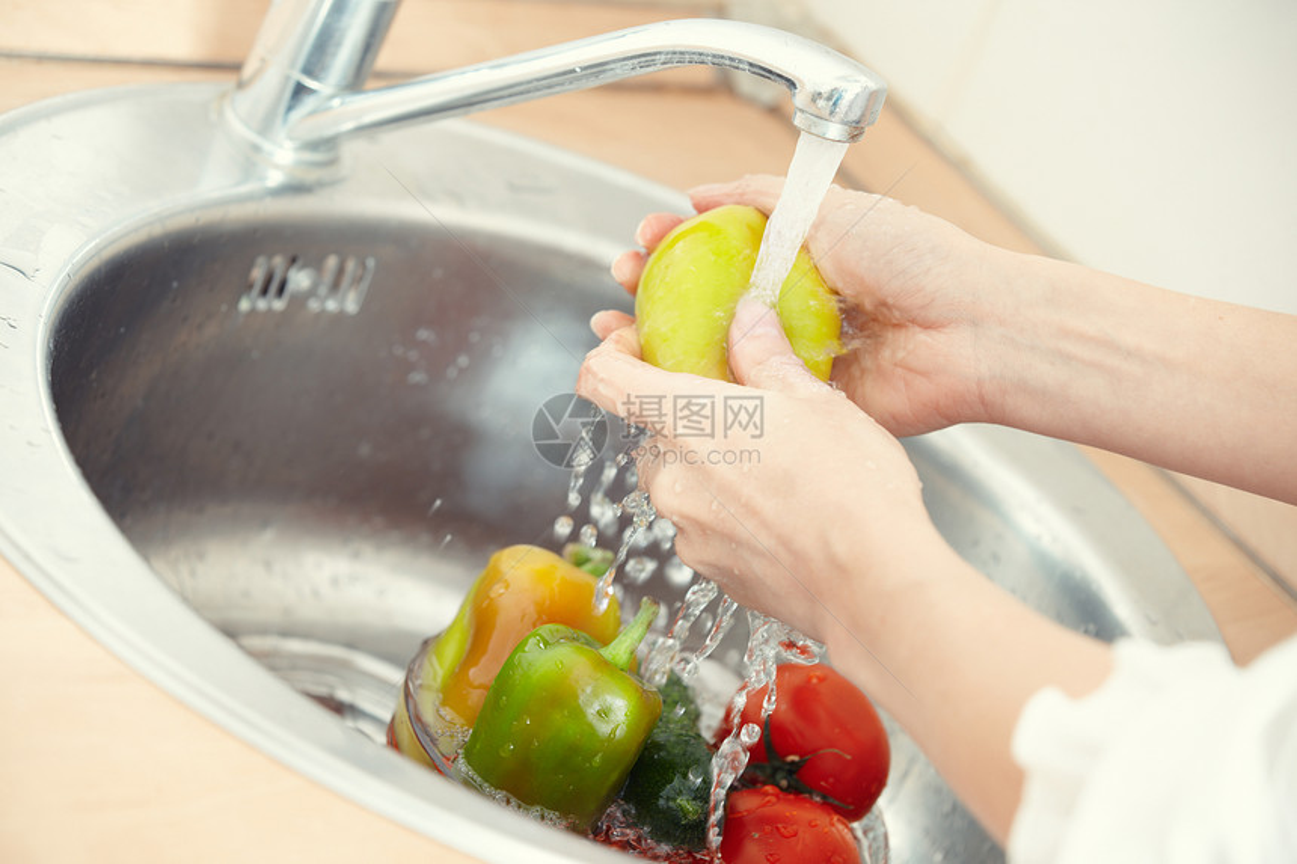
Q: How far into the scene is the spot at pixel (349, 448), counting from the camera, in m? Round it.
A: 0.90 metres.
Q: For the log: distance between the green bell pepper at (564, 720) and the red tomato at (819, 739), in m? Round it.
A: 0.13 metres.
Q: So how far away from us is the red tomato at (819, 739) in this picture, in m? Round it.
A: 0.76 metres.
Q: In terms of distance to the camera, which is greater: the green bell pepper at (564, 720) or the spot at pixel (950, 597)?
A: The green bell pepper at (564, 720).
